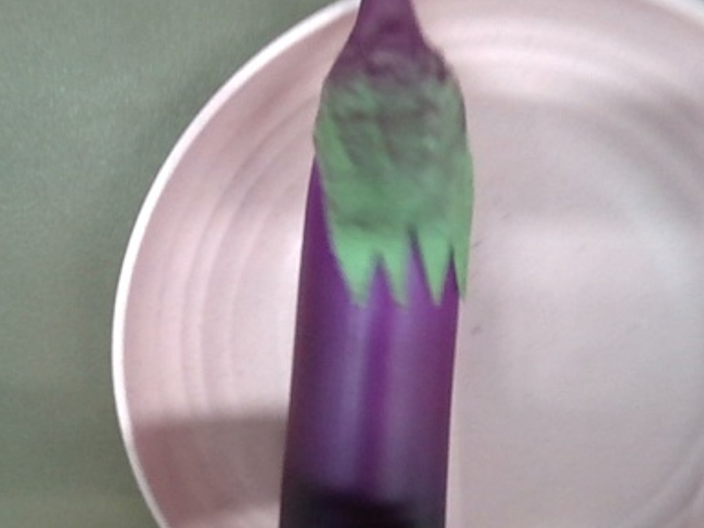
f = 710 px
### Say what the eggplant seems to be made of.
Shiny plastic, like a toy

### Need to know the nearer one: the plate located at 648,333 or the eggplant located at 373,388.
The eggplant is nearer the lens.

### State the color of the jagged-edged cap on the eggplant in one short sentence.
The cap is mostly green.

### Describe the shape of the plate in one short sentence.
The plate is round.

